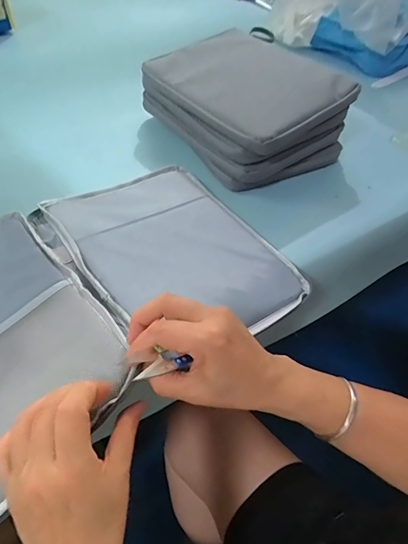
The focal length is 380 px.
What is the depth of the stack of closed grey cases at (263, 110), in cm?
58.5
